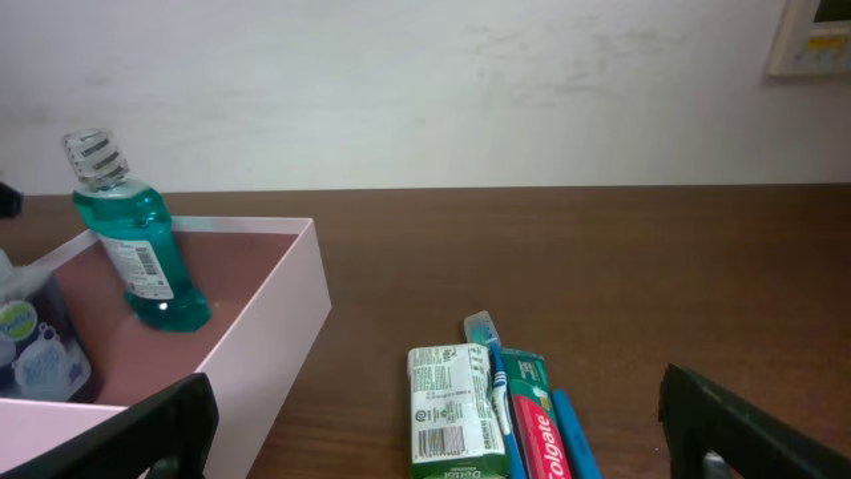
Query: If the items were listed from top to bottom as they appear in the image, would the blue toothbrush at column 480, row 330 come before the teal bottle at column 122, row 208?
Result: no
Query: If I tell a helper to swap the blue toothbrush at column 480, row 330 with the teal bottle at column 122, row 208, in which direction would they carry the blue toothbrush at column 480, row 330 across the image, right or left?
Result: left
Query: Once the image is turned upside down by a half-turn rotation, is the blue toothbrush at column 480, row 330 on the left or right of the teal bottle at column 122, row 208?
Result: left
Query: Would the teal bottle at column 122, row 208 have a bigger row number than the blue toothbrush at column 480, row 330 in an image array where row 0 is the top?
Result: no
